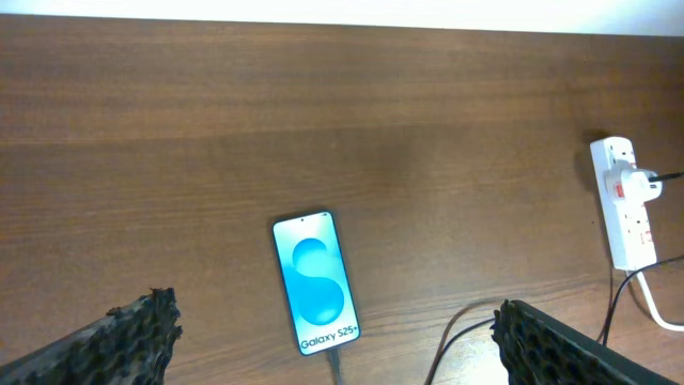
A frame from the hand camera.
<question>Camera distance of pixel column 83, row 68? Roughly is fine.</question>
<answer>15 in.</answer>
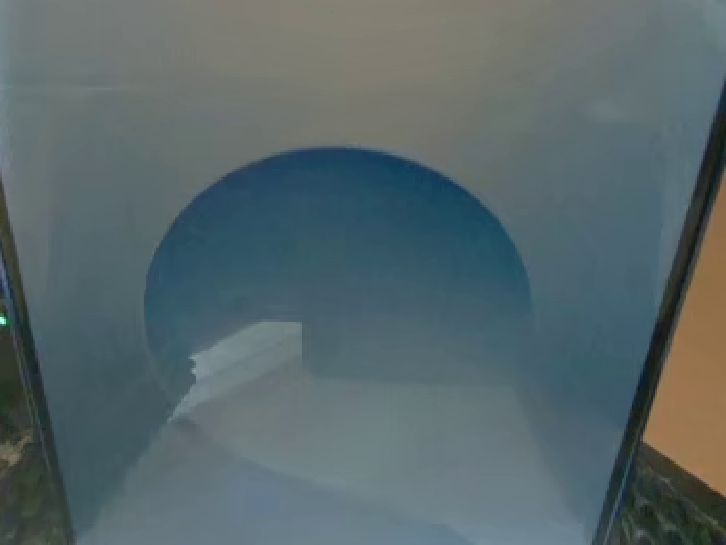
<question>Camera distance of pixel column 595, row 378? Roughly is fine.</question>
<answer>3 in.</answer>
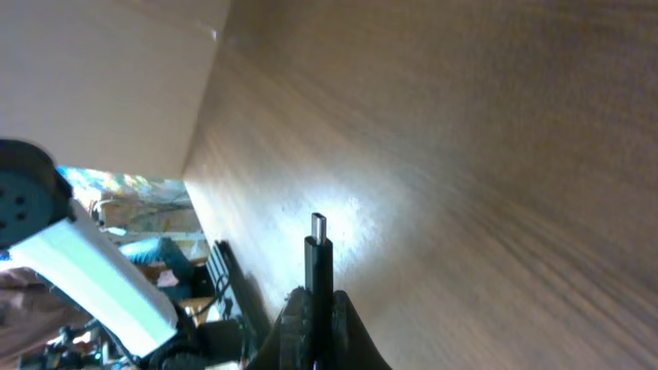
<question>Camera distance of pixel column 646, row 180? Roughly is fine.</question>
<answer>8 in.</answer>
